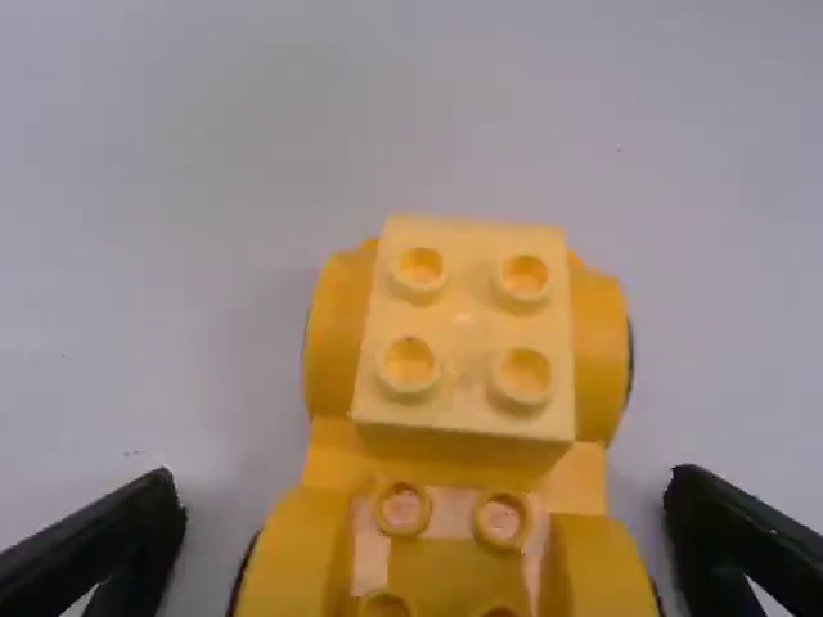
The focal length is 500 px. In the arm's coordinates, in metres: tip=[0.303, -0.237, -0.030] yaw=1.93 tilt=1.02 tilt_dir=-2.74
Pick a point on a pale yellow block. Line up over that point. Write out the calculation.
Pale yellow block: at (467, 334)
Going straight down, the gripper lands at: (425, 495)
Error right in the picture ≈ 0.009 m
Error up in the picture ≈ 0.017 m
Picture right, in the arm's axes = (cos(yaw), sin(yaw)) = (cos(1.93), sin(1.93)) = (-0.352, 0.936)
Picture up, in the arm's axes = (-sin(yaw), cos(yaw)) = (-0.936, -0.352)
Move = error right × picture right + error up × picture up = 0.009 × (-0.352, 0.936) + 0.017 × (-0.936, -0.352) = (-0.019, 0.002) m
Goal = tip + move = (0.303, -0.237) + (-0.019, 0.002) = (0.284, -0.235) m
Length of the move = √((-0.019)² + 0.002²) = 0.019 m
Lined up to begin with (within 0.02 m)? 0.019 < 0.02, so yes
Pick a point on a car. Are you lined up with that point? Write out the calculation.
Car: at (337, 348)
Going straight down, the gripper lands at: (425, 495)
Error right in the picture ≈ -0.014 m
Error up in the picture ≈ 0.019 m
Picture right, in the arm's axes = (cos(yaw), sin(yaw)) = (cos(1.93), sin(1.93)) = (-0.352, 0.936)
Picture up, in the arm's axes = (-sin(yaw), cos(yaw)) = (-0.936, -0.352)
Move = error right × picture right + error up × picture up = -0.014 × (-0.352, 0.936) + 0.019 × (-0.936, -0.352) = (-0.013, -0.020) m
Goal = tip + move = (0.303, -0.237) + (-0.013, -0.020) = (0.290, -0.257) m
Length of the move = √((-0.013)² + (-0.020)²) = 0.024 m
Lined up (within 0.02 m)? 0.024 ≥ 0.02, so no
